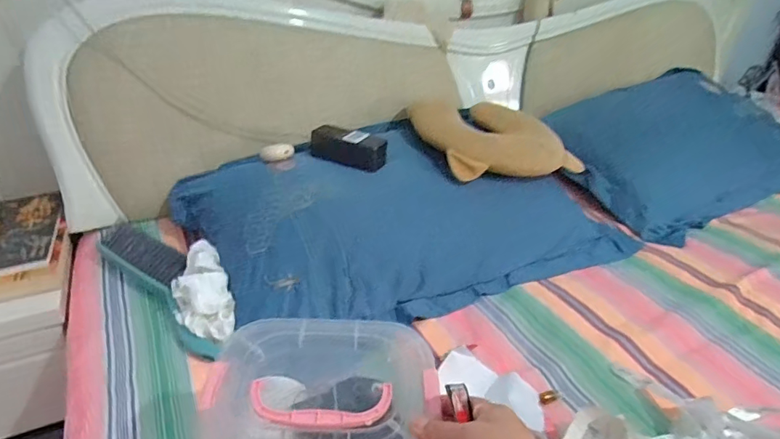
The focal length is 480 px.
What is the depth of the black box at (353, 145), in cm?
85.7
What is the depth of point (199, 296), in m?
0.65
